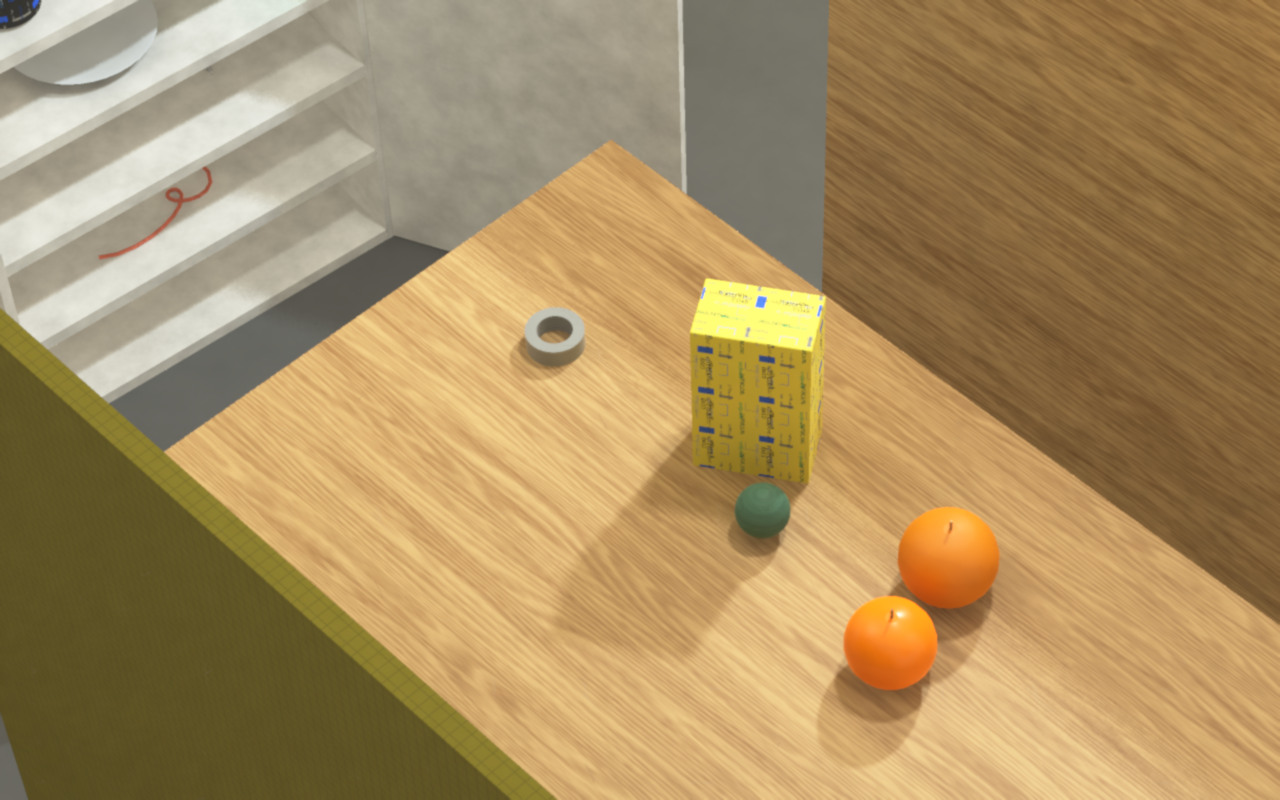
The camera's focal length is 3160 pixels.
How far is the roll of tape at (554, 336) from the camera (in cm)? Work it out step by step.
Physical span ≈ 5.1 cm
Endpoints: (525, 338), (584, 335)
Span in the image = √((584 − 525)² + (338 − 335)²) = 59 px
Depth = focal length × physical span ÷ span in the image = 3160 × 5.1 ÷ 59 = 273.2 cm
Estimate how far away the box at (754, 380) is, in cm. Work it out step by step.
Physical span ≈ 10.7 cm
Endpoints: (691, 379), (822, 383)
Span in the image = √((822 − 691)² + (383 − 379)²) = 131 px
Depth = focal length × physical span ÷ span in the image = 3160 × 10.7 ÷ 131 = 258.1 cm
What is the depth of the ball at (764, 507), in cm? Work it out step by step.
Physical span ≈ 4.5 cm
Endpoints: (743, 530), (781, 491)
Span in the image = √((781 − 743)² + (530 − 491)²) = 54 px
Depth = focal length × physical span ÷ span in the image = 3160 × 4.5 ÷ 54 = 263.3 cm
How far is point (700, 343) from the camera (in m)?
2.56
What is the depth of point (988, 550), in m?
2.54
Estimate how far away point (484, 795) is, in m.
1.96
